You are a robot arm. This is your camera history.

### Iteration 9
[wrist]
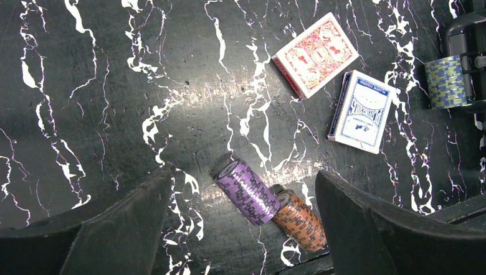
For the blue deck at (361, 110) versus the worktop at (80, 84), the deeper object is the blue deck.

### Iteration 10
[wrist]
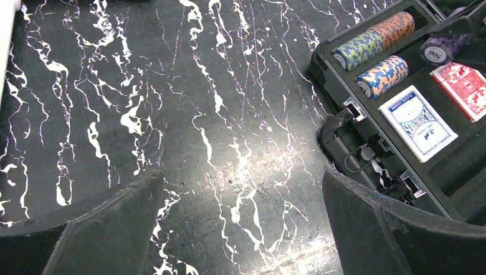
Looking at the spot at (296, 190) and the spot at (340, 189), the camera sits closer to the spot at (340, 189).
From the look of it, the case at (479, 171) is 36.2 cm from the camera.
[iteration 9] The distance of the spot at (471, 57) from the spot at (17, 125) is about 54.6 cm.
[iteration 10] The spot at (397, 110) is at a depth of 35.7 cm.
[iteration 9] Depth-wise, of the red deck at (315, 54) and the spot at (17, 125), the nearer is the spot at (17, 125).
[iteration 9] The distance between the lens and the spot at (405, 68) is 37.3 cm.
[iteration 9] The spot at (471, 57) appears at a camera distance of 35.7 cm.
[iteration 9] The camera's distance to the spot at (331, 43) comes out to 32.5 cm.
